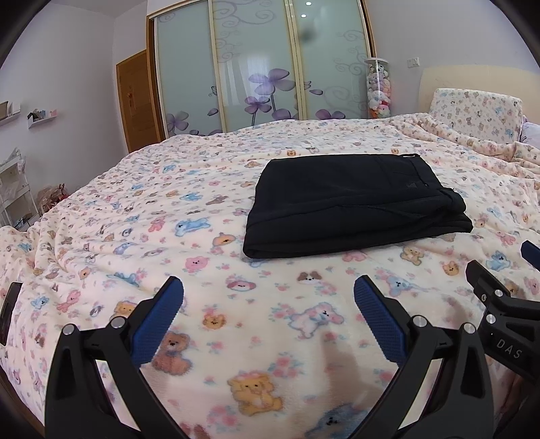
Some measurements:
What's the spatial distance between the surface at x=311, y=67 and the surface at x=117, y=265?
2.316 m.

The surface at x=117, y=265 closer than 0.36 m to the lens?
Yes.

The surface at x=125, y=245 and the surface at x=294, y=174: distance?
0.288 m.

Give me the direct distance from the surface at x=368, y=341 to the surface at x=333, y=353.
0.025 m.

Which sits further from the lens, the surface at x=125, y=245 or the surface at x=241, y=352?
The surface at x=125, y=245.

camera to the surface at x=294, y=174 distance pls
0.315 m.

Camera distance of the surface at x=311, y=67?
1.701 m.

